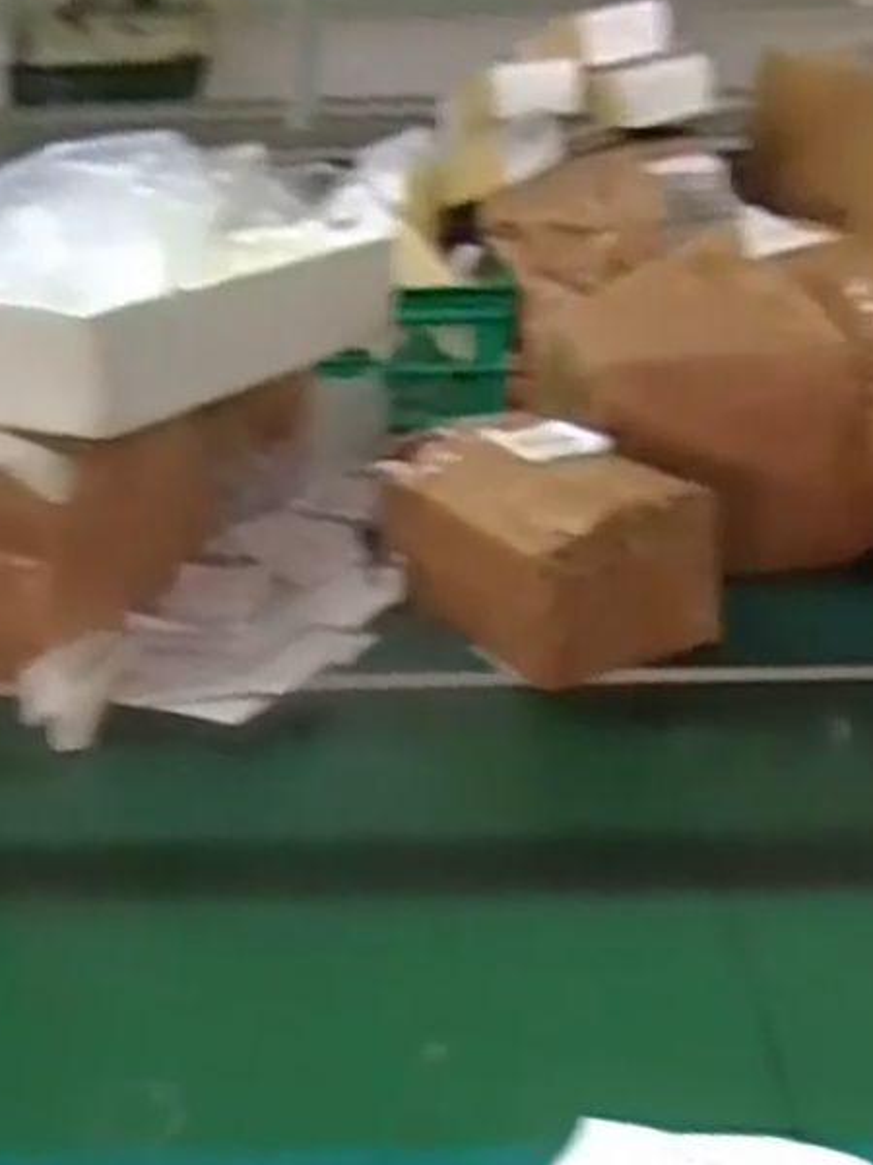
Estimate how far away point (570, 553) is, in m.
0.89
